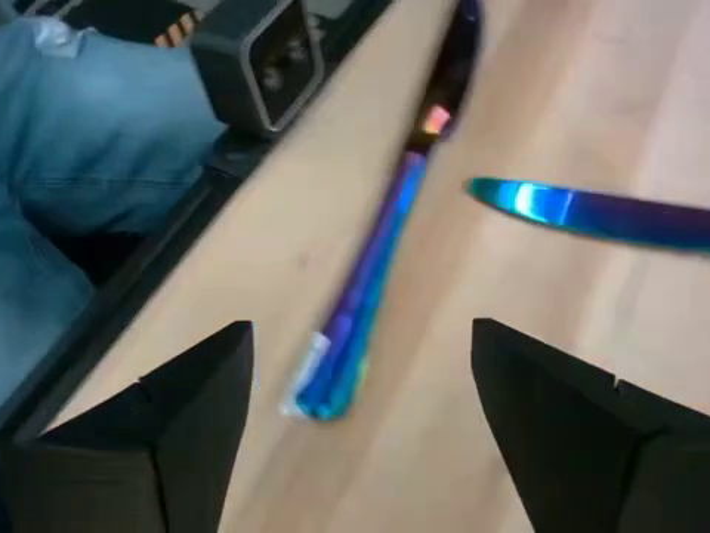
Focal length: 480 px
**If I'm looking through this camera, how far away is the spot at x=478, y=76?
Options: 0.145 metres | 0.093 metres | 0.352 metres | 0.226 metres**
0.226 metres

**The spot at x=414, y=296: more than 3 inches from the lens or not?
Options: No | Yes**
Yes

